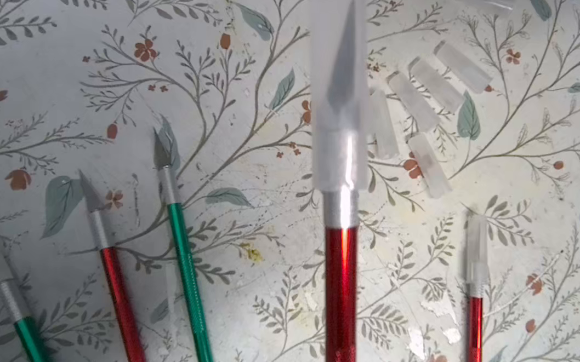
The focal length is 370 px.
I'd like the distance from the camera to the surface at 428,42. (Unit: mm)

252 mm.

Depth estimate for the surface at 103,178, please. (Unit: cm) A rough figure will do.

22 cm.

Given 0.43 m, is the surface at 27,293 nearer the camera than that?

Yes.

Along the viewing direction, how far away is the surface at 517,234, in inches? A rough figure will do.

9 in.

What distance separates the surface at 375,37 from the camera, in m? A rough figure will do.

0.25 m.

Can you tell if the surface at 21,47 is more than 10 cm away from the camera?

Yes.

